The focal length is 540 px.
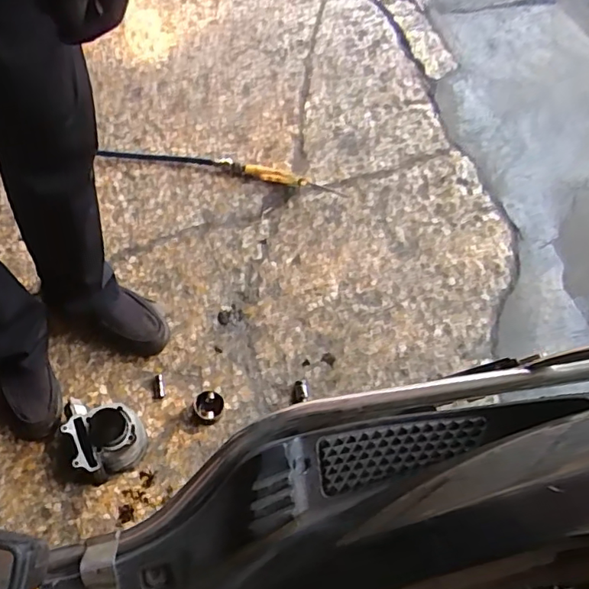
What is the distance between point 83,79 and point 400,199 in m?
0.728

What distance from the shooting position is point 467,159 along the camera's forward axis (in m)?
1.287

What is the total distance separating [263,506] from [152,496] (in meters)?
0.430

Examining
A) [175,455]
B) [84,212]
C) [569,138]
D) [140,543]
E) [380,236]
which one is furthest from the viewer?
[569,138]

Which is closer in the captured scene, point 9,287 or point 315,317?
point 9,287

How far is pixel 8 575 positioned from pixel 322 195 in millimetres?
941

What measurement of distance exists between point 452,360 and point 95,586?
0.757 metres

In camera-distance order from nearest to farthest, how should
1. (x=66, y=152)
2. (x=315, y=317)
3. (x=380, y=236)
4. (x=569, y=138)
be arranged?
(x=66, y=152) < (x=315, y=317) < (x=380, y=236) < (x=569, y=138)

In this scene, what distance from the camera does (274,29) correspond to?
4.648 ft

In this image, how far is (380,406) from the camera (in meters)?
0.520

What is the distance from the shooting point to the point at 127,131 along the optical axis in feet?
3.938

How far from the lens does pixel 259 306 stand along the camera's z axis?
103.0 cm

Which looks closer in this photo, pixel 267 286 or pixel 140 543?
pixel 140 543

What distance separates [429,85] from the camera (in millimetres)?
1388

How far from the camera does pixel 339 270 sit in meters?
1.098

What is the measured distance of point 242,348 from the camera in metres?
0.989

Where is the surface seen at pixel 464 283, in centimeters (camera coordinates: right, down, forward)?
(30.8, -0.5, 113.4)

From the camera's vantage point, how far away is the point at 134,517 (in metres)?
0.788

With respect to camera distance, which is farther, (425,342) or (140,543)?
(425,342)

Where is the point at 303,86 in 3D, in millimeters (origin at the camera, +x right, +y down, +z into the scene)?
(3, -433, 1336)

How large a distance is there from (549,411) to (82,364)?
72.2 centimetres

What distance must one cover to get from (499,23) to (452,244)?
0.694m

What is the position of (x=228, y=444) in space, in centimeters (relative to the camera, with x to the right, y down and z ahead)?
(-6.2, 14.6, 50.8)
